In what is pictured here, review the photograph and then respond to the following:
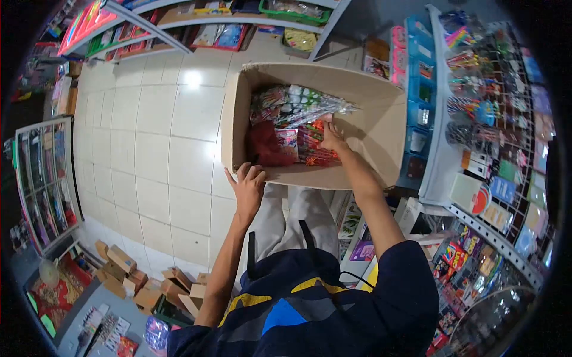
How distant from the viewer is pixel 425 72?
1.681ft

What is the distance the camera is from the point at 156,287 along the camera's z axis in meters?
1.418

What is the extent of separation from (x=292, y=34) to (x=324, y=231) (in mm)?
1101

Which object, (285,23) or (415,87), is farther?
(285,23)

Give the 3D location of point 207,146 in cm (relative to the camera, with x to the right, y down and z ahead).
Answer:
(-51.0, -24.6, 121.1)

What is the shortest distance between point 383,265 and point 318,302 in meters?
0.114

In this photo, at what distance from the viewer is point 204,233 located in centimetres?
141.3

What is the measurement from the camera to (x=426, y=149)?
618 mm

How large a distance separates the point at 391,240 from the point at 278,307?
0.217m

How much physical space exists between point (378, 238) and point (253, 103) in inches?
23.62

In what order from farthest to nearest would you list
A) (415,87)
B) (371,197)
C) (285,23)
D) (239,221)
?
1. (285,23)
2. (415,87)
3. (239,221)
4. (371,197)

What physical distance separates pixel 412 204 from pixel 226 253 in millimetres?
669

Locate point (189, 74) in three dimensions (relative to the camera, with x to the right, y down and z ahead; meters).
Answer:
(-0.645, -0.769, 1.031)

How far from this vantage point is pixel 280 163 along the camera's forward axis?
630 millimetres

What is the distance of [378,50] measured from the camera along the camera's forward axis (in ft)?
2.821

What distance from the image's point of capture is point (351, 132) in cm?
76.4

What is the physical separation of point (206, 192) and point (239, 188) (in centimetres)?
96.2

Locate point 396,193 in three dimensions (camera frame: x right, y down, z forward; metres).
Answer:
(0.612, 0.063, 0.827)

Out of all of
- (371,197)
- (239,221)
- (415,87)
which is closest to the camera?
(371,197)

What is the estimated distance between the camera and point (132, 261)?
1446mm

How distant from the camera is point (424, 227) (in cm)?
49.1

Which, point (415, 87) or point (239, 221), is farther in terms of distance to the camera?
point (415, 87)
